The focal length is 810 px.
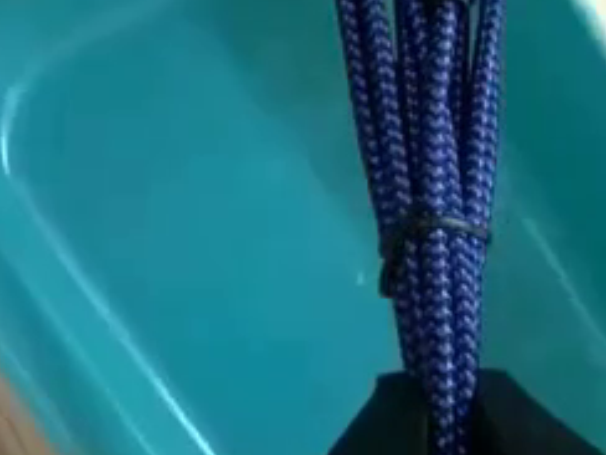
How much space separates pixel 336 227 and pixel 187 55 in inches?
2.27

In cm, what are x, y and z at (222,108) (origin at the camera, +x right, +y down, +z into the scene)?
(-2.0, -3.0, 20.8)

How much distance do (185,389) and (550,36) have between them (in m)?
0.132

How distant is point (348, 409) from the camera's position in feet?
0.686

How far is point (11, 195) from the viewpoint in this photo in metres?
0.191

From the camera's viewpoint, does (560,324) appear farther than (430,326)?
Yes

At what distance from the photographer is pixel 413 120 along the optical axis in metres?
0.102

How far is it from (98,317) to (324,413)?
0.062 m

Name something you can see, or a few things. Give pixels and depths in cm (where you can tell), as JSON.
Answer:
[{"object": "dark blue cable", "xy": [420, 118]}, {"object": "teal bin", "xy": [202, 294], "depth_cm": 20.2}]

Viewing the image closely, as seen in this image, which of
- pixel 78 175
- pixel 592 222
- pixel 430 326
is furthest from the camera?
pixel 592 222

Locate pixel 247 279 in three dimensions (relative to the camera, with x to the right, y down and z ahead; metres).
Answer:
(-0.014, 0.013, 0.206)

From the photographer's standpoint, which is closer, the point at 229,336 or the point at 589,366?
the point at 229,336

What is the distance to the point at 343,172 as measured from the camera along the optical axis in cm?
21.5

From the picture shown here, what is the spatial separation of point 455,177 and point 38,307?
0.122 metres

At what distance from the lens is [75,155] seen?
0.197m

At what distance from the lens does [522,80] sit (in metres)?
0.220

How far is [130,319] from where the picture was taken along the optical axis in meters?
0.197

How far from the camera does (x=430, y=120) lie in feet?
0.327
